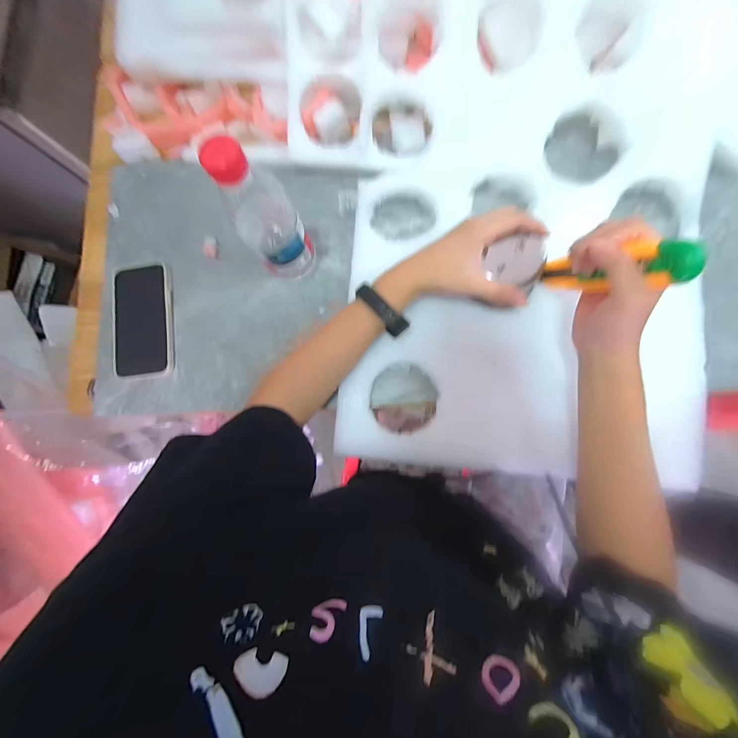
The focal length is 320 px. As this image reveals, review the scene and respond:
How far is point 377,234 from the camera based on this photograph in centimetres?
38.6

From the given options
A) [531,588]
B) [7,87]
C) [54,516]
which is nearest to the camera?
[531,588]

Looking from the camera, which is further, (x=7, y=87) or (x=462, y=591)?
(x=7, y=87)

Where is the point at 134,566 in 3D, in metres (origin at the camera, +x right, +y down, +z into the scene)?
(-0.142, 0.119, 0.192)

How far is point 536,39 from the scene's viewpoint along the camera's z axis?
338 mm

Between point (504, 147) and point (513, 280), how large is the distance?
0.179m

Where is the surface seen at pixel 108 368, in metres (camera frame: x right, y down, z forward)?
(-0.329, 0.000, 0.401)

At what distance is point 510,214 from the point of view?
0.304 m

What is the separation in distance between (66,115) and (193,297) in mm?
614

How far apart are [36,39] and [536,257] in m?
0.967

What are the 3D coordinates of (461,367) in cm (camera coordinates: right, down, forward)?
(9.7, -0.1, 33.3)

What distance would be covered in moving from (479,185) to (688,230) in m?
0.235

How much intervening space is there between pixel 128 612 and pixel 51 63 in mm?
968

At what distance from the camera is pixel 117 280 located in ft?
1.395

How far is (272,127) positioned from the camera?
1.365 ft

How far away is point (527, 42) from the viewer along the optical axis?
340 mm

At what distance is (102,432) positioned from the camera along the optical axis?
60.5 cm

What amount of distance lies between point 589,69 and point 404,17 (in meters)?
0.210

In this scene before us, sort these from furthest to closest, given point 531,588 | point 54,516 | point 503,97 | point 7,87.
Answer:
point 54,516 → point 7,87 → point 503,97 → point 531,588

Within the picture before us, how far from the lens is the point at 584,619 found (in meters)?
0.254

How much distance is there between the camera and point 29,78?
0.583m

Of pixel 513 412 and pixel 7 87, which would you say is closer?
pixel 513 412
